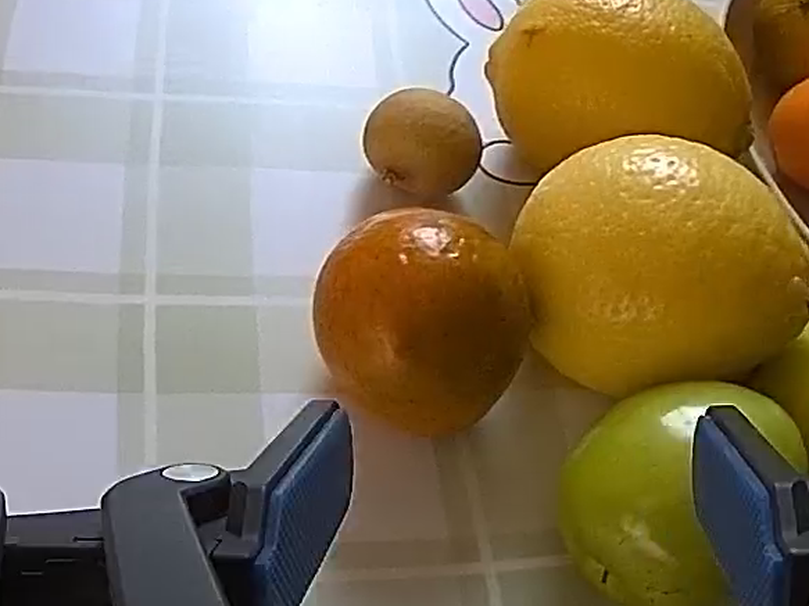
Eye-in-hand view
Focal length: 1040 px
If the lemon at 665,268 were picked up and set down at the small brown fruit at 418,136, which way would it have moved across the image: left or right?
left
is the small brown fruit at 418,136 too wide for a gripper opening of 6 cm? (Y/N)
N
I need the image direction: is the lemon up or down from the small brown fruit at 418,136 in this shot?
down
